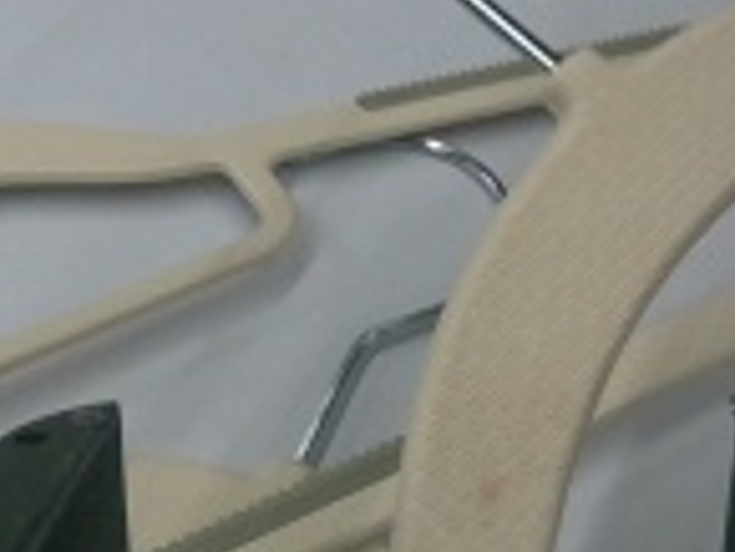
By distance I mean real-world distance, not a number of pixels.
Between the point at <27, 321> and the point at <286, 139>, the distance is 61 mm.
Between the point at <443, 544> and the point at <114, 53>, the distance is 162 mm.
Of the point at <479, 331> and the point at <27, 321>, the one with the larger depth is the point at <27, 321>.
A string stretched from the point at <220, 498> to the point at <479, 331> would measure 71 mm.
The point at <443, 544> appears at a camera distance of 110 mm.
The distance from the camera to the point at <220, 498> is 167 mm.
From where the picture was taken, the point at <555, 124> is about 226 mm away.
